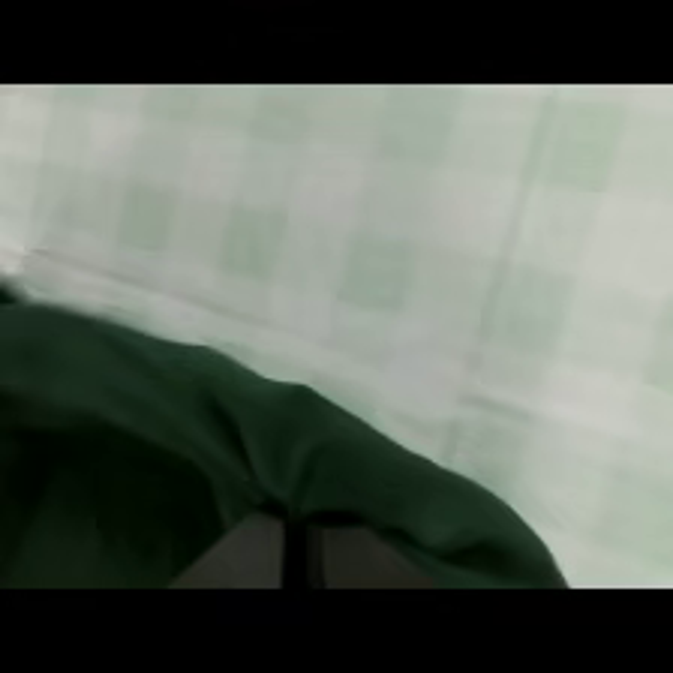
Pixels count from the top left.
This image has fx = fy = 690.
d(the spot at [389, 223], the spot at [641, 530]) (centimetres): 19.2
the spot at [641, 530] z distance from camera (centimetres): 31.6
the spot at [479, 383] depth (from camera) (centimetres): 34.7
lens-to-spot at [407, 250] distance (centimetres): 36.0
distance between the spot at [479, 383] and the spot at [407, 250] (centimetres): 7.8
